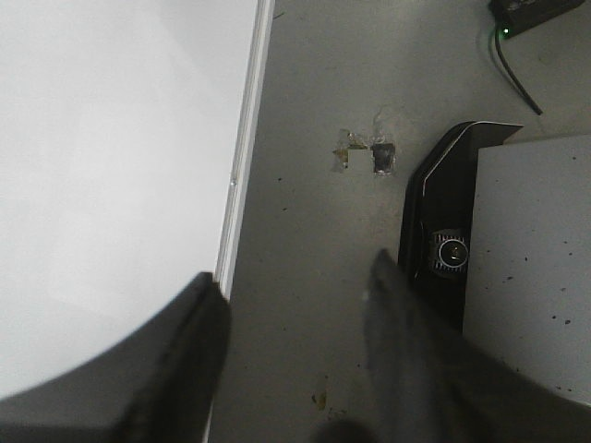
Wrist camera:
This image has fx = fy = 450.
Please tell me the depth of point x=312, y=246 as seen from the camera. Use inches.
Its depth is about 39.3 inches.
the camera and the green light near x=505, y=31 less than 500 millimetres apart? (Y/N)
N
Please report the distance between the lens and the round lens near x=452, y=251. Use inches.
Close to 32.0 inches.
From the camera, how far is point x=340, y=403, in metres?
It's roughly 0.970 metres from the lens.
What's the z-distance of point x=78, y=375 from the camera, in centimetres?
7.6 centimetres, roughly.
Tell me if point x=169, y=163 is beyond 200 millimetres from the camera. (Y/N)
Y
